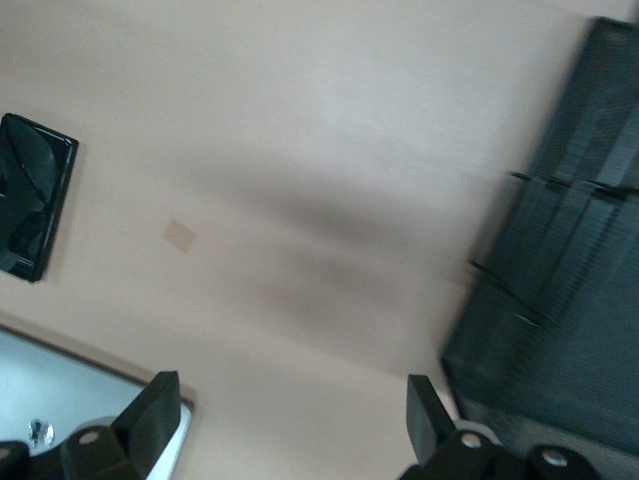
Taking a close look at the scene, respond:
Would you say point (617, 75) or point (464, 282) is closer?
point (617, 75)

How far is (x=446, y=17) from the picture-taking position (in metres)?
0.33

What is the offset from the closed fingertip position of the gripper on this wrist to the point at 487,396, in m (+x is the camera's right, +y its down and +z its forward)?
(0.132, 0.054, 0.118)

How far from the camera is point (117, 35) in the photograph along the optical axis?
1.145ft

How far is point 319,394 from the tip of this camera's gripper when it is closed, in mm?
273

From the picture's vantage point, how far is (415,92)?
34.0 cm

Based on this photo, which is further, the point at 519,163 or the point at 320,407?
the point at 320,407

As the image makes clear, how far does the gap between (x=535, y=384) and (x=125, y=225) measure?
38.4 cm

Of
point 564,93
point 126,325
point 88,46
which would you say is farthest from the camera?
point 126,325

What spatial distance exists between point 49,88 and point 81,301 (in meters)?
0.22

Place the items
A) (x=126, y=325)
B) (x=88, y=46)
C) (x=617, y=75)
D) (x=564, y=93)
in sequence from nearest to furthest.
1. (x=617, y=75)
2. (x=564, y=93)
3. (x=88, y=46)
4. (x=126, y=325)

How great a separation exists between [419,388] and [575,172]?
0.685 feet

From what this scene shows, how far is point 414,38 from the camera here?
0.33 m

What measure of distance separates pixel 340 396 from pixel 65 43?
438 millimetres

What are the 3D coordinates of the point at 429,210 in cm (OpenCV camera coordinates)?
(10.1, -2.9, 36.3)

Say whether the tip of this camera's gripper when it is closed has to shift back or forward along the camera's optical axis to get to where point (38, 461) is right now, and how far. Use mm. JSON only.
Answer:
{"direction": "back", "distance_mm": 61}

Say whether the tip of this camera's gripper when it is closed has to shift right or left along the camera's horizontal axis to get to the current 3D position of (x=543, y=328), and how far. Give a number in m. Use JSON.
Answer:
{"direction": "right", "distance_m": 0.153}

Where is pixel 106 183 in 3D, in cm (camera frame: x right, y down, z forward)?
(-21.4, -5.8, 38.2)

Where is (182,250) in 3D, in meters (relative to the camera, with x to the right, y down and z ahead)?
(-0.142, 0.009, 0.391)

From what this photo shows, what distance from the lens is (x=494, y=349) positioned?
0.29 meters

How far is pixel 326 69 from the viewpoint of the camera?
1.122 ft

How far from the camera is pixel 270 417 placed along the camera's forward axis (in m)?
0.43

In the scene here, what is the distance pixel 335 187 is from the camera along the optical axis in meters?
0.36

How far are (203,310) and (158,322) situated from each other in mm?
53

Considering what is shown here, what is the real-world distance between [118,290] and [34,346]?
0.400 ft

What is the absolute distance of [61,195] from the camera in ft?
1.26

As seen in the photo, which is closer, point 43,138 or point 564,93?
point 564,93
